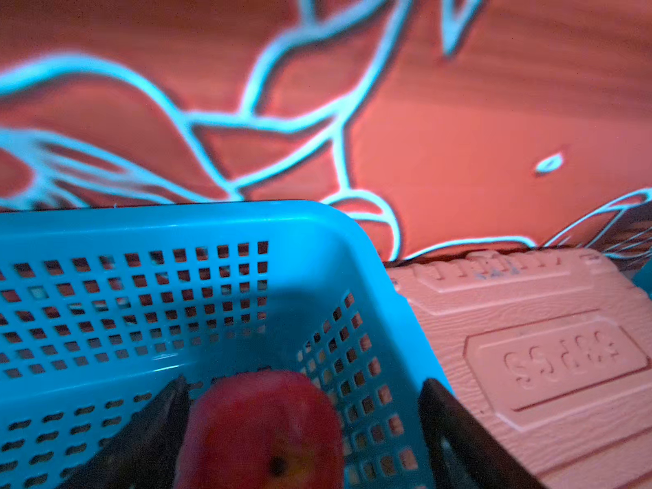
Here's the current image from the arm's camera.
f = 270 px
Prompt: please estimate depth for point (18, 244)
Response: 3.9 inches

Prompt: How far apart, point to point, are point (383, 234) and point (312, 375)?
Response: 4.0 inches

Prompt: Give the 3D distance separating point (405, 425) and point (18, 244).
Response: 6.5 inches

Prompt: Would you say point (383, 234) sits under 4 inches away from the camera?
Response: no

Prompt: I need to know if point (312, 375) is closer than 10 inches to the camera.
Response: yes

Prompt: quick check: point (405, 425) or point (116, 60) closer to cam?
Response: point (116, 60)

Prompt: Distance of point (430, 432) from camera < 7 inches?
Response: yes

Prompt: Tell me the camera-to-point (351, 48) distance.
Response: 4.2 inches

